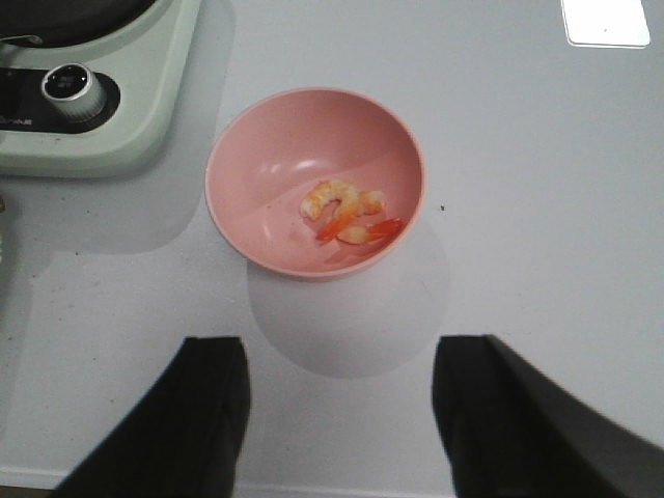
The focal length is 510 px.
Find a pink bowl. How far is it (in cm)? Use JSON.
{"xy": [303, 137], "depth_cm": 35.9}
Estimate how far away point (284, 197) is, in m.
0.358
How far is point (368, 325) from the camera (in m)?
0.332
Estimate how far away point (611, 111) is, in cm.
40.0
